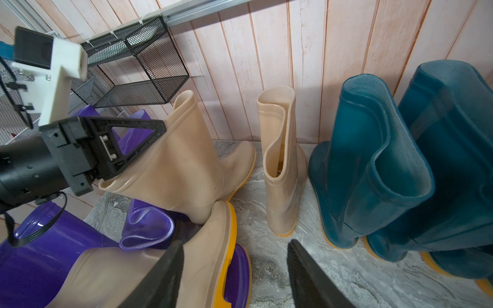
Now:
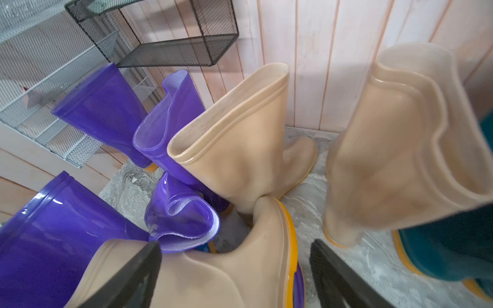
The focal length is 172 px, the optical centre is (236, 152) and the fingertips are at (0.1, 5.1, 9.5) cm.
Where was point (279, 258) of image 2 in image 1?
[218, 248]
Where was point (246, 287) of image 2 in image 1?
[187, 270]
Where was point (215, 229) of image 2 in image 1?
[170, 231]
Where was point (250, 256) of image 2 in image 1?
[193, 248]
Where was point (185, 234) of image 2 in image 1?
[146, 236]
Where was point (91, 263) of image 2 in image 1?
[72, 269]
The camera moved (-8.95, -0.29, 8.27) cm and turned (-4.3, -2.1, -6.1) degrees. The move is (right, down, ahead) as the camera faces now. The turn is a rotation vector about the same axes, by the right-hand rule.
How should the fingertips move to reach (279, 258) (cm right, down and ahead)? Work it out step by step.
Same point in image 1: (218, 248)
Lens distortion: small
Without the rotation = (218, 248) rotated by (4.3, 2.1, 6.1) degrees = (216, 229)
Disparity in x = 216 - 279 = -63 px
Pixels from centre = 216 - 236 = -20 px
Depth = (focal length * move right - pixels from centre * move ahead) / disparity = (172 * (-8.95) - (-20) * 8.27) / (-63) = (-1539.4 - (-165.4)) / (-63) = -1374 / (-63) = 21.8 cm
Right of the camera: about 5.5 cm
Down from the camera: about 12.5 cm
From the fingertips = (right, down, depth) - fingertips = (5.5, 12.5, 21.8) - (0.1, 5.1, 9.5) = (5.4, 7.4, 12.3) cm
Would the fingertips close on that exact spot? no
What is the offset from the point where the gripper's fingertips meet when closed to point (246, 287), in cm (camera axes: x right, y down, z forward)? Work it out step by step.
Same point in image 1: (187, 270)
Lens distortion: small
Without the rotation = (187, 270) rotated by (4.3, 2.1, 6.1) degrees = (185, 246)
Disparity in x = 185 - 246 = -61 px
Pixels from centre = 185 - 236 = -51 px
Depth = (focal length * move right - pixels from centre * move ahead) / disparity = (172 * (-8.95) - (-51) * 8.27) / (-61) = (-1539.4 - (-421.77)) / (-61) = -1117.63 / (-61) = 18.3 cm
Right of the camera: about 1.1 cm
Down from the camera: about 13.4 cm
From the fingertips = (right, down, depth) - fingertips = (1.1, 13.4, 18.3) - (0.1, 5.1, 9.5) = (1.0, 8.3, 8.8) cm
Would the fingertips close on that exact spot? no
